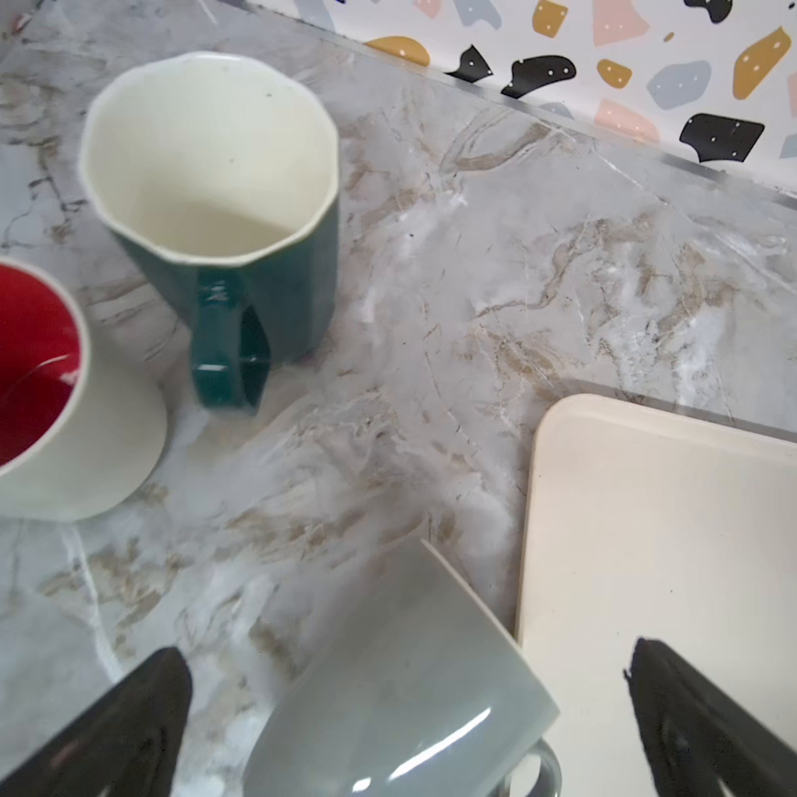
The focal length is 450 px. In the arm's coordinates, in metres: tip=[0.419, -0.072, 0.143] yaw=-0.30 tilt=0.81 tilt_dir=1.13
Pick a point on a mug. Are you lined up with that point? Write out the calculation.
Mug: at (210, 164)
Where the gripper would land, going straight down: (373, 618)
Error right in the picture: about -0.076 m
Error up in the picture: about 0.169 m
Picture right, in the arm's axes = (cos(yaw), sin(yaw)) = (cos(-0.30), sin(-0.30)) = (0.955, -0.296)
Picture up, in the arm's axes = (-sin(yaw), cos(yaw)) = (0.296, 0.955)
Move = error right * picture right + error up * picture up = -0.076 * (0.955, -0.296) + 0.169 * (0.296, 0.955) = (-0.023, 0.184) m
Target = tip + move = (0.419, -0.072) + (-0.023, 0.184) = (0.396, 0.112) m
Distance to move = sqrt((-0.023)^2 + 0.184^2) = 0.185 m
Lined up (within 0.02 m)? 0.185 >= 0.02, so no
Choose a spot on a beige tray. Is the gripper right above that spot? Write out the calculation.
Beige tray: at (768, 552)
Where the gripper would land, going straight down: (373, 618)
Error right in the picture: about 0.223 m
Error up in the picture: about 0.030 m
Picture right, in the arm's axes = (cos(yaw), sin(yaw)) = (cos(-0.30), sin(-0.30)) = (0.955, -0.296)
Picture up, in the arm's axes = (-sin(yaw), cos(yaw)) = (0.296, 0.955)
Move = error right * picture right + error up * picture up = 0.223 * (0.955, -0.296) + 0.030 * (0.296, 0.955) = (0.222, -0.037) m
Target = tip + move = (0.419, -0.072) + (0.222, -0.037) = (0.641, -0.109) m
Distance to move = sqrt(0.222^2 + (-0.037)^2) = 0.225 m
Lined up (within 0.02 m)? 0.225 >= 0.02, so no
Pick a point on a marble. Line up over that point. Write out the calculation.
Marble: at (550, 267)
Where the gripper would land, going straight down: (373, 618)
Error right in the picture: about 0.110 m
Error up in the picture: about 0.196 m
Picture right, in the arm's axes = (cos(yaw), sin(yaw)) = (cos(-0.30), sin(-0.30)) = (0.955, -0.296)
Picture up, in the arm's axes = (-sin(yaw), cos(yaw)) = (0.296, 0.955)
Move = error right * picture right + error up * picture up = 0.110 * (0.955, -0.296) + 0.196 * (0.296, 0.955) = (0.163, 0.155) m
Target = tip + move = (0.419, -0.072) + (0.163, 0.155) = (0.582, 0.083) m
Distance to move = sqrt(0.163^2 + 0.155^2) = 0.225 m
Already lined up (within 0.02 m)? 0.225 >= 0.02, so no
